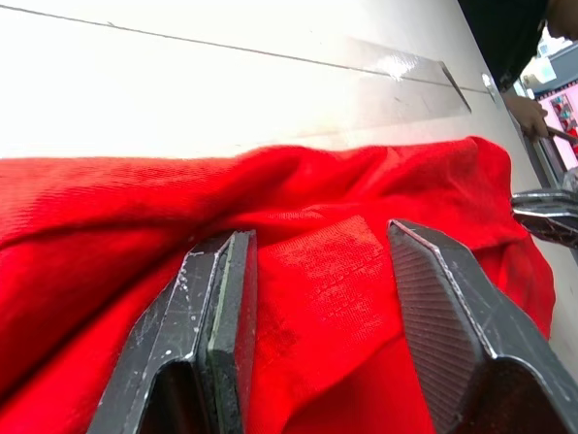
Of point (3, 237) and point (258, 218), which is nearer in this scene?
point (3, 237)

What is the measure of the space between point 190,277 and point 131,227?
16 millimetres

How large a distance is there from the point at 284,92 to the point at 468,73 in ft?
1.29

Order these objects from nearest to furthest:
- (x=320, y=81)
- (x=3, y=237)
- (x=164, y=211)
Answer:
(x=3, y=237) → (x=164, y=211) → (x=320, y=81)

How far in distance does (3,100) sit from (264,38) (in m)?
0.12

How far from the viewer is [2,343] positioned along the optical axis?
0.183ft

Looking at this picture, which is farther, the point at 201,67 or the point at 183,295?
the point at 201,67

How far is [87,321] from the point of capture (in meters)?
0.07

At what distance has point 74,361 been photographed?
6.5cm

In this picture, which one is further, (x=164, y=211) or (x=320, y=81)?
(x=320, y=81)

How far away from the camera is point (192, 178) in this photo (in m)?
0.08

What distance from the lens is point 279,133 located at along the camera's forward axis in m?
0.15

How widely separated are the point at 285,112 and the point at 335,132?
0.03 m

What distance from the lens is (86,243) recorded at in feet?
0.22

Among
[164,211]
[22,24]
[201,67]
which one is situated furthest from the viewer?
[201,67]

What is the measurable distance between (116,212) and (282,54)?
0.14 meters

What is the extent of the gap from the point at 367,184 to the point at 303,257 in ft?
0.16

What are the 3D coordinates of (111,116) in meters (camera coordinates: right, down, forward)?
(-0.049, -0.028, 0.104)

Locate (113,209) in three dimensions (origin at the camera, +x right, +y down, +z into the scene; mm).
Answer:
(-32, -1, 68)

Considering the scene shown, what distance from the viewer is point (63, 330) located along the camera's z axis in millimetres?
63

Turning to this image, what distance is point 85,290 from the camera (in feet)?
0.21

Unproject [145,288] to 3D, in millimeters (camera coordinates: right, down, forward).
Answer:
(-28, 14, 73)

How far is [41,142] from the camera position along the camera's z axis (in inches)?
3.30
